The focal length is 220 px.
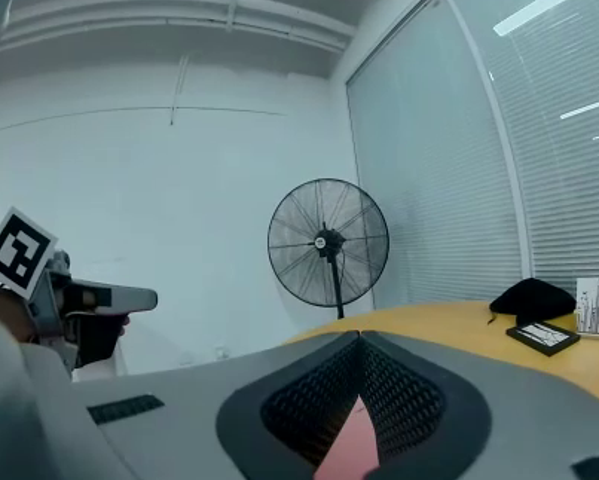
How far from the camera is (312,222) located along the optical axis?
1318 mm

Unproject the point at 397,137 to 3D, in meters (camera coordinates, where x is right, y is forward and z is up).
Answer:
(0.522, 1.084, 0.575)

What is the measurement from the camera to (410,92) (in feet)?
3.059

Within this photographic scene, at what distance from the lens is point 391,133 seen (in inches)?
44.41

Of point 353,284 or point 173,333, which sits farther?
point 173,333

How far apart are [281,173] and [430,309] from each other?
127.7 centimetres

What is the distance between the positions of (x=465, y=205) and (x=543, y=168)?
0.346 metres

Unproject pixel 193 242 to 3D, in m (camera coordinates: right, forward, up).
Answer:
(-0.659, 1.426, -0.024)

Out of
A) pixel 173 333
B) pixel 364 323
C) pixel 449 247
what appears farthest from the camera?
pixel 173 333

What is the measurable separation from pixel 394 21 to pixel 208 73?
1366 millimetres

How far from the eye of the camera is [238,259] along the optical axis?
4.870 ft

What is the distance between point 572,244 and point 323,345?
837mm

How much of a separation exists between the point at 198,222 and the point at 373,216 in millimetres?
1073

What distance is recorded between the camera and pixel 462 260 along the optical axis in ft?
2.595

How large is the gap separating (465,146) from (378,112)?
0.696 meters

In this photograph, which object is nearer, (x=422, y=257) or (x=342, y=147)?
(x=422, y=257)

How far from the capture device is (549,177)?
1.338 ft

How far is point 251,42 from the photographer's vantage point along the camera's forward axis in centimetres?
157.5

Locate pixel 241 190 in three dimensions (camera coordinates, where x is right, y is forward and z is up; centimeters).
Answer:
(-39.0, 150.8, 31.6)

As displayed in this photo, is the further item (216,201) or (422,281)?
(216,201)

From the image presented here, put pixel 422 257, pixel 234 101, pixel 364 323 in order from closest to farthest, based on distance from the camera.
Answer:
1. pixel 364 323
2. pixel 422 257
3. pixel 234 101

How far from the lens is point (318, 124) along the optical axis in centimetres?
165.9

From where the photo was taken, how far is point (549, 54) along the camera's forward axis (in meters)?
0.285
